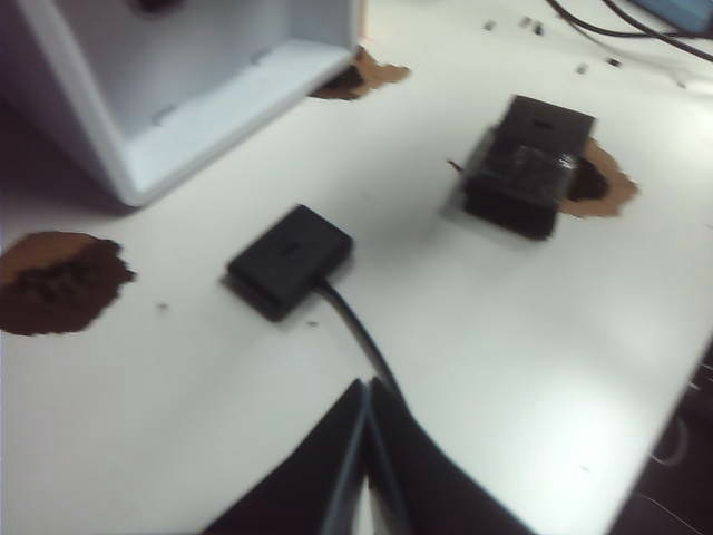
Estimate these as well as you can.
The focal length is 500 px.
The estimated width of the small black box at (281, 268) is 2.0 inches.
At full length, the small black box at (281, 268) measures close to 3.0 inches.
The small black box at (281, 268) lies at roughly 13.1 inches from the camera.
